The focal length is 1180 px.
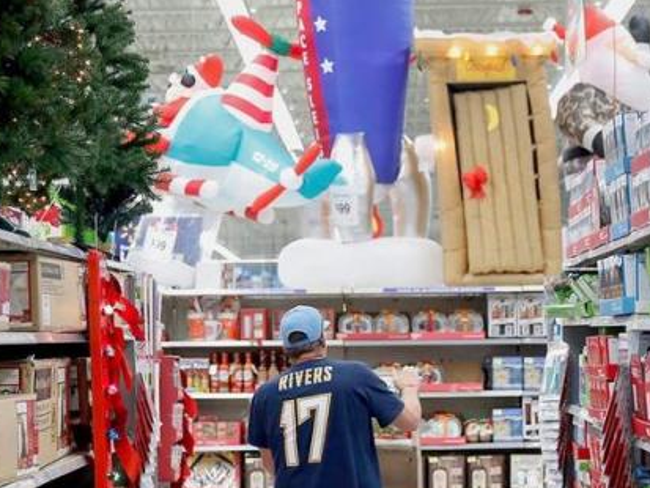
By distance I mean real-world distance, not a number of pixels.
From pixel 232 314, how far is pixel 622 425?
5486 millimetres

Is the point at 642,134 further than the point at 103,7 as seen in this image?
No

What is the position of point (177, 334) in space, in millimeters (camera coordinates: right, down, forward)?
(-1212, 742, 9604)

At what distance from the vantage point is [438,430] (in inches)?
343

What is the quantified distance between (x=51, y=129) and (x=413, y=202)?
14.3ft

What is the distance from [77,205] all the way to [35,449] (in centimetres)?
171

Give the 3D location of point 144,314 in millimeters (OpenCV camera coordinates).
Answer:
(-860, 333, 5568)

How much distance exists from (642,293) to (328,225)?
4340 millimetres

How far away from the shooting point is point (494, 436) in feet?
28.6

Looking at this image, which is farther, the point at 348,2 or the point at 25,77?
the point at 348,2

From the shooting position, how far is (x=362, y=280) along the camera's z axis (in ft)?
26.6

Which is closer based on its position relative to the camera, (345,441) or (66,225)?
(345,441)

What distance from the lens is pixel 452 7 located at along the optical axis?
55.4 ft

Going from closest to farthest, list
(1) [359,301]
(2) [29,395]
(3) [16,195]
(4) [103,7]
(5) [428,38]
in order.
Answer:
(2) [29,395]
(3) [16,195]
(4) [103,7]
(5) [428,38]
(1) [359,301]

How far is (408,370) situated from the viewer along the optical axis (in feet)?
18.7

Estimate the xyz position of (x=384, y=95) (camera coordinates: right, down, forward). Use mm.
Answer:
(345, -860, 6848)

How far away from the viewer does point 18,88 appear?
4141 millimetres

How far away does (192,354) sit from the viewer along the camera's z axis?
9.70 metres

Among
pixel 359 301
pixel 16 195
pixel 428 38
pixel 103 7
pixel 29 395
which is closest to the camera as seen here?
pixel 29 395

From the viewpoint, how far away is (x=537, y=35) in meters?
6.93

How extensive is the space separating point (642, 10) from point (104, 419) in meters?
15.4

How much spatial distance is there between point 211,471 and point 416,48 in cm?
388

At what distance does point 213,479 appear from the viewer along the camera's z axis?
29.6ft
